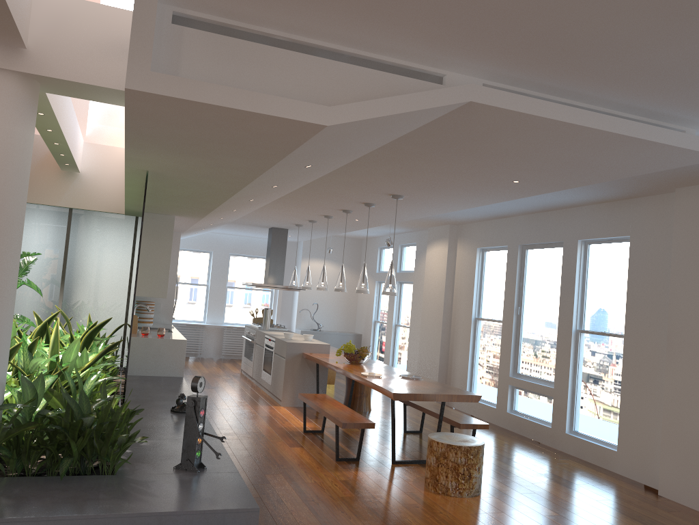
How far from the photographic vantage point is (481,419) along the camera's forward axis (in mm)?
8125

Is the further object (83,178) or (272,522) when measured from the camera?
(83,178)

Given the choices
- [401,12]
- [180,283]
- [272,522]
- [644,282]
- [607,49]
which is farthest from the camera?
[180,283]

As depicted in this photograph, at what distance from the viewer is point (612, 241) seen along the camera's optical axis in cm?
638

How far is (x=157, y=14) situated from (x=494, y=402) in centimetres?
673

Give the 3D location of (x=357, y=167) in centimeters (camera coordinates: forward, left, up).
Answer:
(485, -6, 76)

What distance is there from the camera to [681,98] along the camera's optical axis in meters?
3.26

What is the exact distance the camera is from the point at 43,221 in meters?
7.30

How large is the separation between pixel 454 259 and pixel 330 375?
9.34ft

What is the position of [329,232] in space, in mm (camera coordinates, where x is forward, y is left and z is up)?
(10224, 340, 502)

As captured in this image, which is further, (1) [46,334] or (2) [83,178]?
(2) [83,178]

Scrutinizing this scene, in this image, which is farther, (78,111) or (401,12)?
(78,111)

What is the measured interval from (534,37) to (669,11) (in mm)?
533

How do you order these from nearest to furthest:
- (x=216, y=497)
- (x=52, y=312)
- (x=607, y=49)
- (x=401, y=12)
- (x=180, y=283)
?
1. (x=401, y=12)
2. (x=607, y=49)
3. (x=216, y=497)
4. (x=52, y=312)
5. (x=180, y=283)

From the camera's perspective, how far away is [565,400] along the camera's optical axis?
21.9 feet

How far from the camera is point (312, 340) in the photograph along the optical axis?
8.42 meters

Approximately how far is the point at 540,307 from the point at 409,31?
5300 millimetres

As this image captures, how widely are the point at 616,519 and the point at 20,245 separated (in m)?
4.52

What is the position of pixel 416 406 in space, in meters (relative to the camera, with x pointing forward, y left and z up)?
(6.59, -0.72, -1.57)

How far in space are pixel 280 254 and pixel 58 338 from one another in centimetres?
588

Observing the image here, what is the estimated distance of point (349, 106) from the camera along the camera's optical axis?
9.23 ft

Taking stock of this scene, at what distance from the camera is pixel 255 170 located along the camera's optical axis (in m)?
3.98

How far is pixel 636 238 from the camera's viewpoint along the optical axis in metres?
5.96
